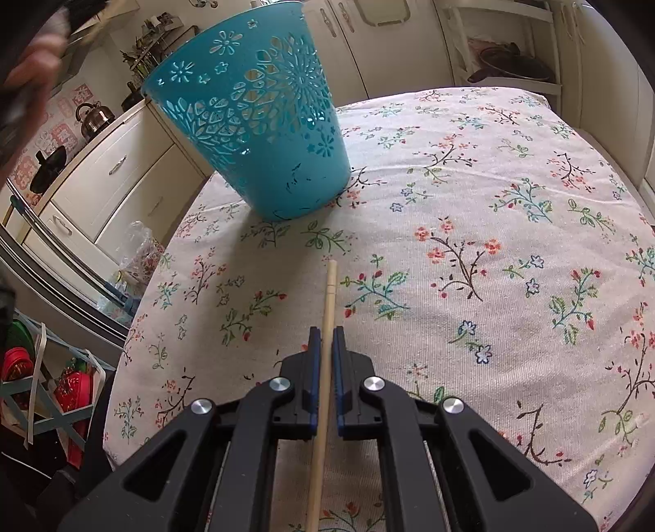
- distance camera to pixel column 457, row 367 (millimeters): 99
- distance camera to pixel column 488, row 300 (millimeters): 110
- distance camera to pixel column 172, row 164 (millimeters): 1176
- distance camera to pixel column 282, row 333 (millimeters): 145
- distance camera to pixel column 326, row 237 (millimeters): 178
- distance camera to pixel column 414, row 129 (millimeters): 223
